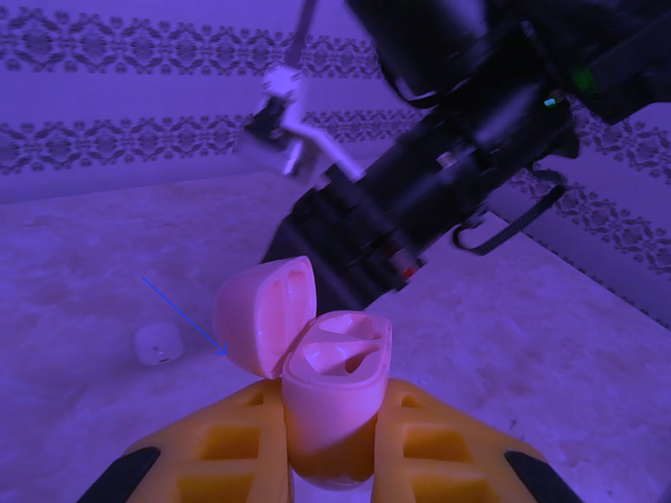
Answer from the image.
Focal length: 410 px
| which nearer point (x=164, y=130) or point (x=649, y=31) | point (x=649, y=31) |
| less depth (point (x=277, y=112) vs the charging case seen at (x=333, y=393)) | charging case seen at (x=333, y=393) |
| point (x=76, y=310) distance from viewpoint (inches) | 17.3 |
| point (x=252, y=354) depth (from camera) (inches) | 3.1 |
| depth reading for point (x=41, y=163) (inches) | 22.2 |
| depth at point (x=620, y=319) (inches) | 24.7 |
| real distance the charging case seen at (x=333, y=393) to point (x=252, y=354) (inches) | 0.7 |
